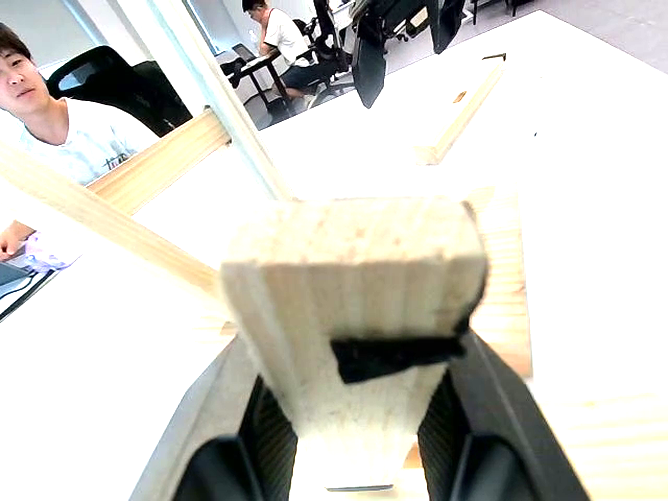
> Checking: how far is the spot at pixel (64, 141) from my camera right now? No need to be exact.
~38 in
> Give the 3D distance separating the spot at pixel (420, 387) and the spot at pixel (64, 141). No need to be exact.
~52 in
